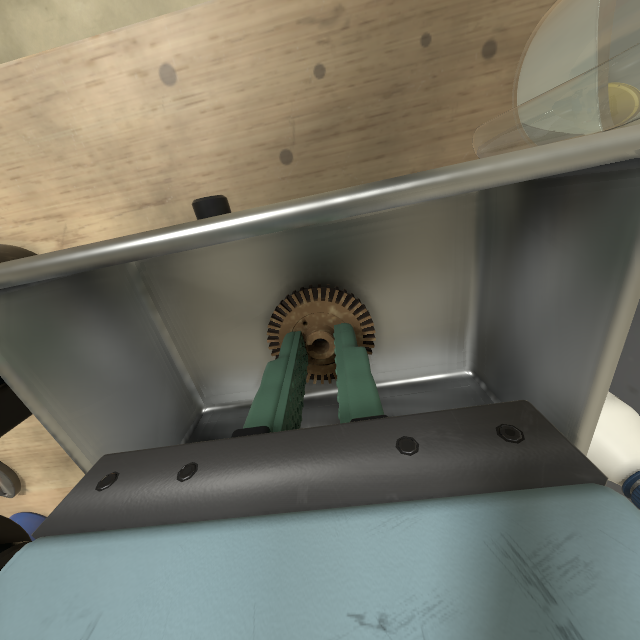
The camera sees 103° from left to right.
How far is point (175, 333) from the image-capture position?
0.616ft

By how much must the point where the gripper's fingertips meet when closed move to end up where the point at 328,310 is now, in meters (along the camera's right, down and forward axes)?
(0.004, -0.019, -0.005)

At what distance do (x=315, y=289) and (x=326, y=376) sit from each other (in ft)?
0.20

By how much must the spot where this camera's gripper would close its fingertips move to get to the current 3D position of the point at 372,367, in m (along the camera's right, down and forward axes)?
(0.040, 0.024, 0.045)

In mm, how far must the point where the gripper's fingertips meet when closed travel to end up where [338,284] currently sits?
43

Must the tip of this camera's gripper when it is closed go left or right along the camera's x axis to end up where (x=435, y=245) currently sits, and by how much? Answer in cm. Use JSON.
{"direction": "right", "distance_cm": 7.2}

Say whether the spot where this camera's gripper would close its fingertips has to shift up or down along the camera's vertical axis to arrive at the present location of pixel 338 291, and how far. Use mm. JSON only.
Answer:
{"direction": "up", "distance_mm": 29}

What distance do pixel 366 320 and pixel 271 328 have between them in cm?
5.7

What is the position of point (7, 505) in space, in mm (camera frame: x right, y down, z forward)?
(-503, 299, 410)

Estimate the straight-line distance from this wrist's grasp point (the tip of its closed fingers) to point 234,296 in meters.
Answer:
0.07

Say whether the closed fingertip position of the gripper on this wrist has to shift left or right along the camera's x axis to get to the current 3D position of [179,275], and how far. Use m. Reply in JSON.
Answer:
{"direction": "left", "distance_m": 0.094}

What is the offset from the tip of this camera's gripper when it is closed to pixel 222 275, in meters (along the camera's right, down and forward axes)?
(-0.065, -0.043, 0.017)

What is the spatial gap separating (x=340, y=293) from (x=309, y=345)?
0.122ft

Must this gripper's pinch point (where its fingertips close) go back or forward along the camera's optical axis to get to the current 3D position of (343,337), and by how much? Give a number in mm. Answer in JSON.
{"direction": "back", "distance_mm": 23}

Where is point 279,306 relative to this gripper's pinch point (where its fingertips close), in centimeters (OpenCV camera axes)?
(-2.4, -2.1, -0.6)

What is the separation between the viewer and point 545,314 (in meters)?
0.12

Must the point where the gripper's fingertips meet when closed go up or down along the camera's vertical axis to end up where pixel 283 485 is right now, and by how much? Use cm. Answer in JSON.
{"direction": "down", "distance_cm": 2.0}

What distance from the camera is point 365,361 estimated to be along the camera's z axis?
107mm

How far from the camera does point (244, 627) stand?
0.03m

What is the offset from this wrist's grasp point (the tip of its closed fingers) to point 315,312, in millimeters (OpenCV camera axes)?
(-3, -17, -5)
